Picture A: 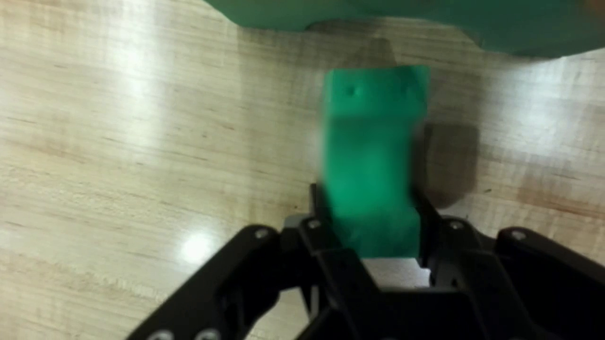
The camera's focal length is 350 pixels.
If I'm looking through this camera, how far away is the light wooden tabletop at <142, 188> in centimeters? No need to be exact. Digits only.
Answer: 20
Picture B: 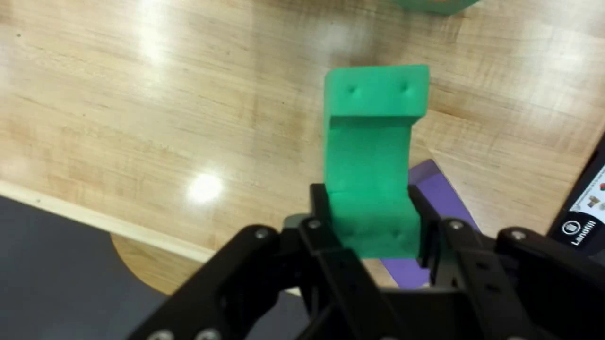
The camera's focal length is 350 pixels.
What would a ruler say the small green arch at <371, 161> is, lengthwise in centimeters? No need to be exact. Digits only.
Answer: 8
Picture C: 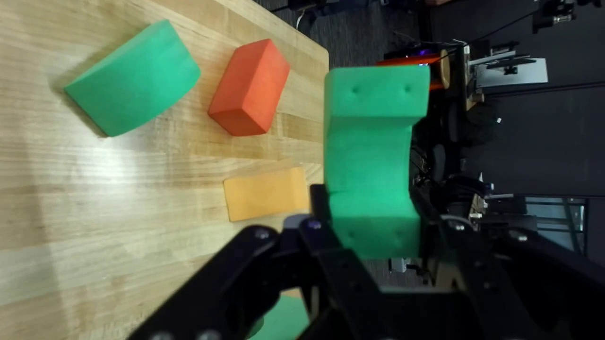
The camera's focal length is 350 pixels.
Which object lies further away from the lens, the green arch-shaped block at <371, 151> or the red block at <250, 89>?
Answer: red block
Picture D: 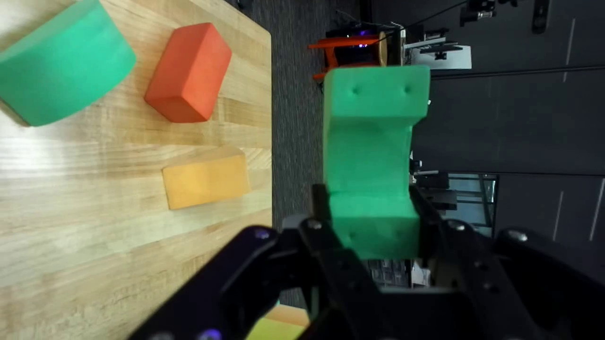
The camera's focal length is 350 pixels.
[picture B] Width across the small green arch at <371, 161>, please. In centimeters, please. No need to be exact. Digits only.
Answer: 4
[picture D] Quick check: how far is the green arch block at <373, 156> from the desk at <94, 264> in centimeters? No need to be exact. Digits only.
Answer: 20
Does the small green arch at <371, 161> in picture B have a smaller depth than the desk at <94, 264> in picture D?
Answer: Yes
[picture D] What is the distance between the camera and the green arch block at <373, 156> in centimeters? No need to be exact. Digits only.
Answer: 15
